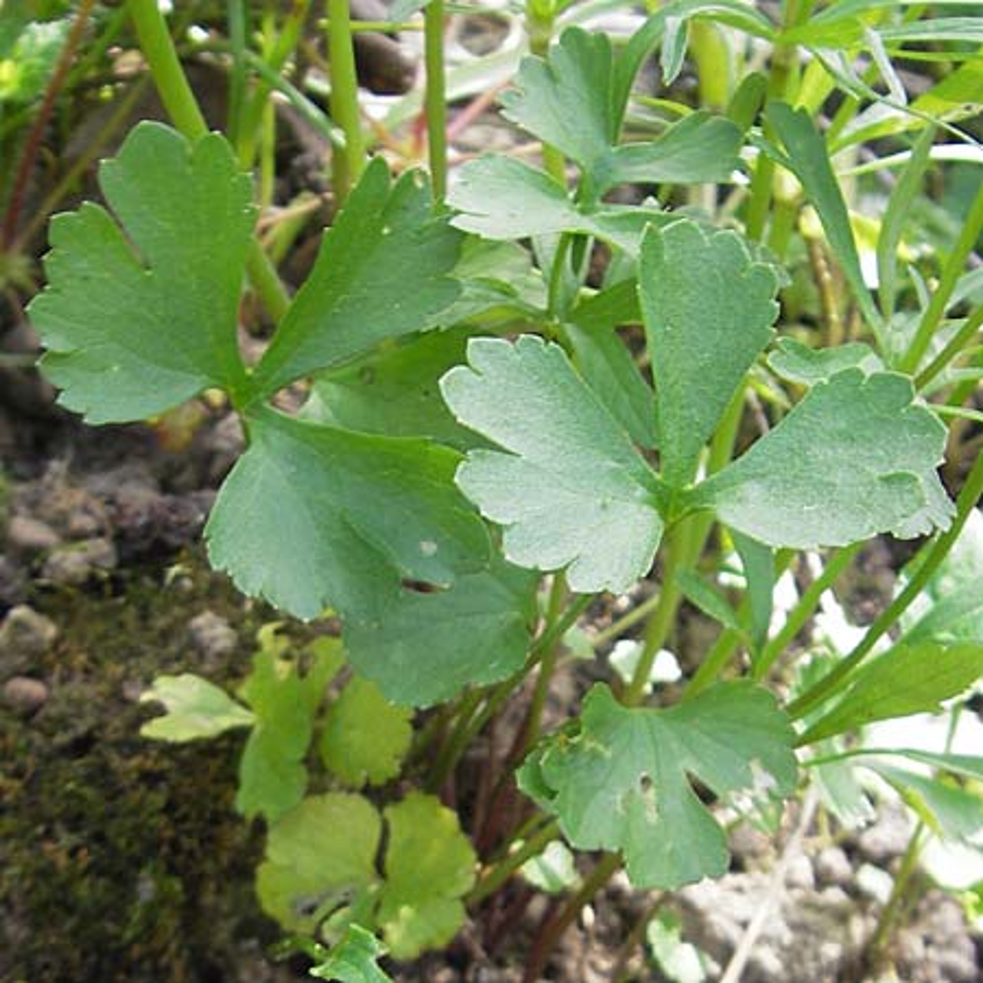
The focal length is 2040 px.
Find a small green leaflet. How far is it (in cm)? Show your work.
Position in the image: (149, 280)
Opposite edges: (105, 422), (202, 138)
Size in the image = √((202 − 105)² + (422 − 138)²) = 300 px
Real size ≈ 3.6 cm
Depth = focal length × real size ÷ size in the image = 2040 × 3.6 ÷ 300 = 24.5 cm
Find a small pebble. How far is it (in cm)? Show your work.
Position in the image: (79, 562)
Opposite edges: (42, 575), (114, 551)
Size in the image = √((114 − 42)² + (575 − 551)²) = 76 px
Real size ≈ 1.1 cm
Depth = focal length × real size ÷ size in the image = 2040 × 1.1 ÷ 76 = 29.5 cm
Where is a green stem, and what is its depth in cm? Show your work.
Position in the image: (660, 614)
Opposite edges: (634, 704), (684, 523)
Size in the image = √((684 − 634)² + (704 − 523)²) = 188 px
Real size ≈ 2.6 cm
Depth = focal length × real size ÷ size in the image = 2040 × 2.6 ÷ 188 = 28.2 cm
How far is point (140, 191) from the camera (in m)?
0.242
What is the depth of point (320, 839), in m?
0.283
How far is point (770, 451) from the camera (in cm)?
22.7
